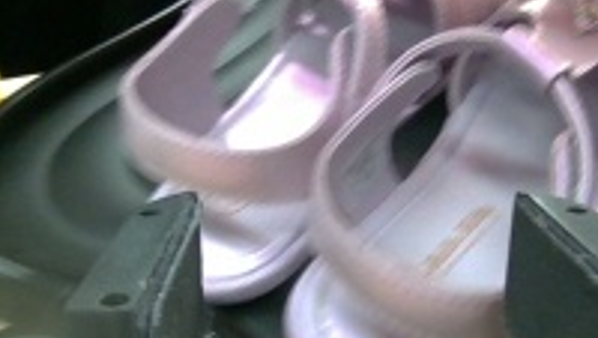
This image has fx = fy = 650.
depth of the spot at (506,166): 19 centimetres
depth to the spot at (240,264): 18 centimetres
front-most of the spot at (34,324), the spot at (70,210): The spot at (34,324)
